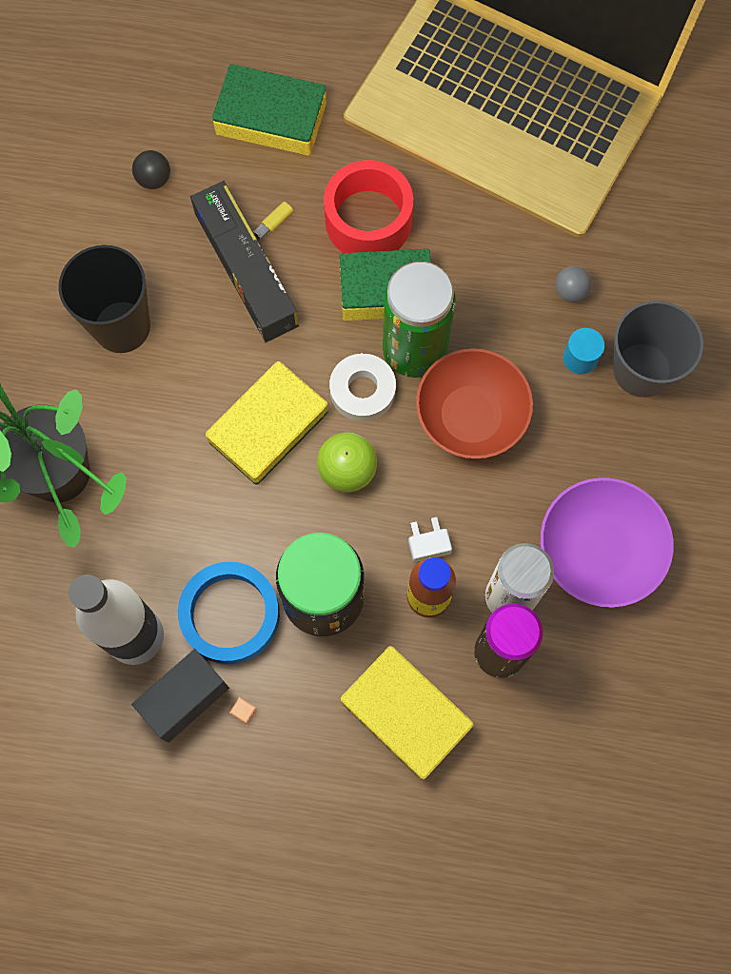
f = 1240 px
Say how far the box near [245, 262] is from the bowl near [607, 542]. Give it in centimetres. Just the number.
49
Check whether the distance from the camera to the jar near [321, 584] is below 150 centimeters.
Yes
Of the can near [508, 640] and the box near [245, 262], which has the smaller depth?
can
